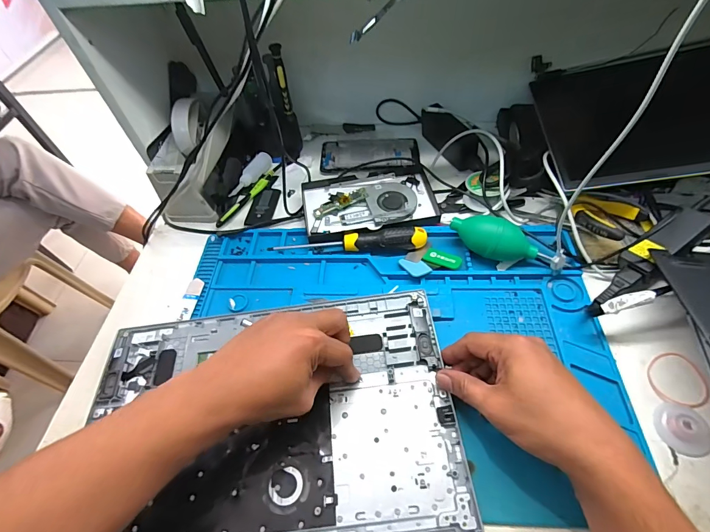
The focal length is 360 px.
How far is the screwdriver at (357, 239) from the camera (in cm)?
46.7
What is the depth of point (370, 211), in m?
0.496
